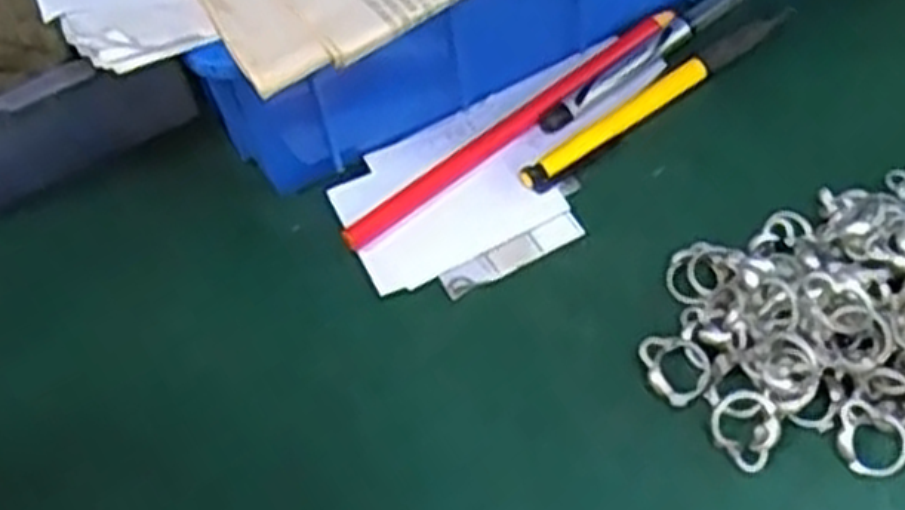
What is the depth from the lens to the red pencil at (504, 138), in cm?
42.8
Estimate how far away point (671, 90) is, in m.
0.431
